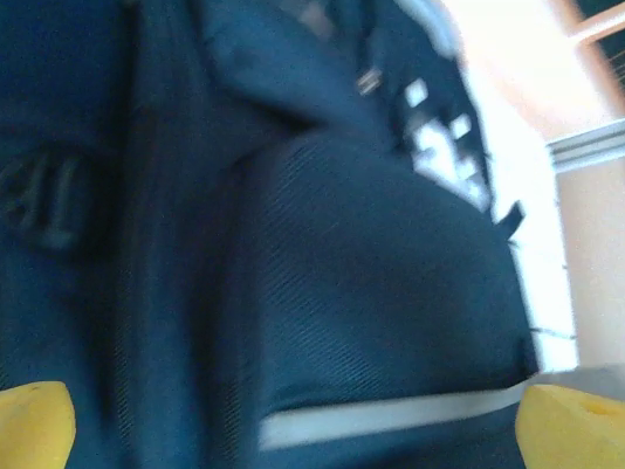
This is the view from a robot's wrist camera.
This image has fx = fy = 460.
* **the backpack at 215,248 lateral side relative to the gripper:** left
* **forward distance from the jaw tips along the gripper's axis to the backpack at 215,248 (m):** 0.070
